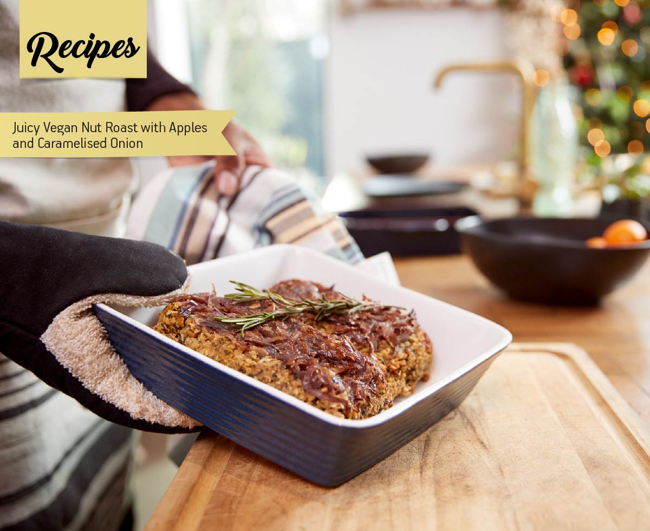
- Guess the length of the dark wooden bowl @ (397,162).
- Around 12.5 cm, longest side.
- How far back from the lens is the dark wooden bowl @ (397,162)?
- I'd estimate 190.2 cm.
